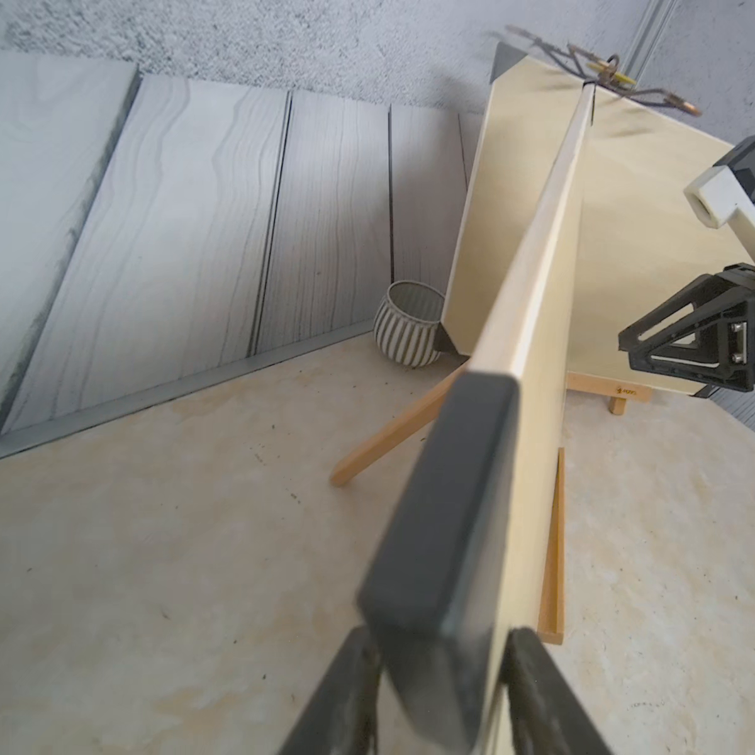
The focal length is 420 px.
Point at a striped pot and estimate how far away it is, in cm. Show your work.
Position in the image: (405, 331)
Edges: (374, 321), (439, 325)
Span in pixels = √((439 - 374)² + (325 - 321)²) = 65 px
True span ≈ 8.3 cm
Depth = focal length · true span / span in pixels = 420 · 8.3 / 65 = 53.6 cm
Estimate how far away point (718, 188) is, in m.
0.250
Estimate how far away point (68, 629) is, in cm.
26.8
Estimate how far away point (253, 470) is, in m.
0.383
